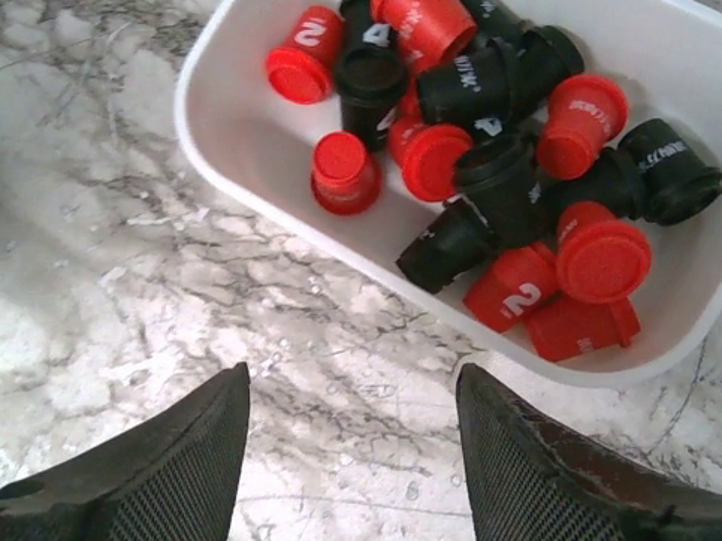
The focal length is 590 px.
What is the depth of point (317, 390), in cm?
29.7
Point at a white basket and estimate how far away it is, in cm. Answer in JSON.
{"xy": [692, 66], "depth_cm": 25.2}
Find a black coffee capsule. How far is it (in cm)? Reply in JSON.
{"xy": [682, 186], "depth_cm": 25.3}
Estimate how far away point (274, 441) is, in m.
0.30
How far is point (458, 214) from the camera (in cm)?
26.2
